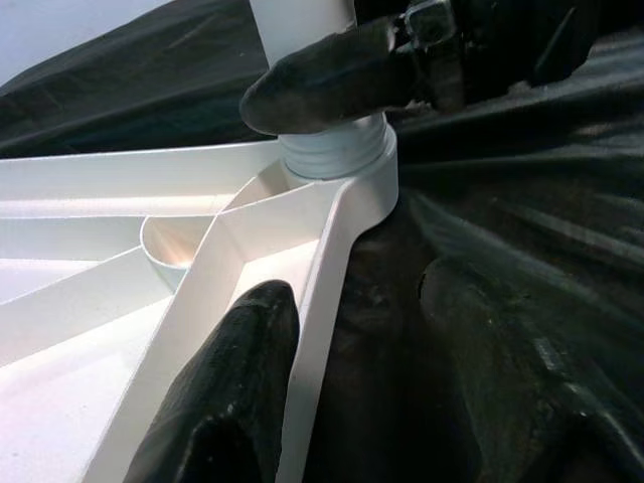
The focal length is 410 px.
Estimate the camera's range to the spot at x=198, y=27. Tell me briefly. From the viewpoint of this photo, the spot at x=198, y=27 is 0.361 m away.
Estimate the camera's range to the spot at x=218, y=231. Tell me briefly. From the viewpoint of this photo, the spot at x=218, y=231 is 0.154 m away.
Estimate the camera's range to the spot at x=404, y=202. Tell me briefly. From the viewpoint of this photo, the spot at x=404, y=202 is 0.180 m away.
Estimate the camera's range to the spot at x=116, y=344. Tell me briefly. From the viewpoint of this photo, the spot at x=116, y=344 is 0.161 m away.
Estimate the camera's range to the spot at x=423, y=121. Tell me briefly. From the viewpoint of this photo, the spot at x=423, y=121 is 0.198 m away.
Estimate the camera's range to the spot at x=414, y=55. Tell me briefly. From the viewpoint of this photo, the spot at x=414, y=55 is 0.110 m away.
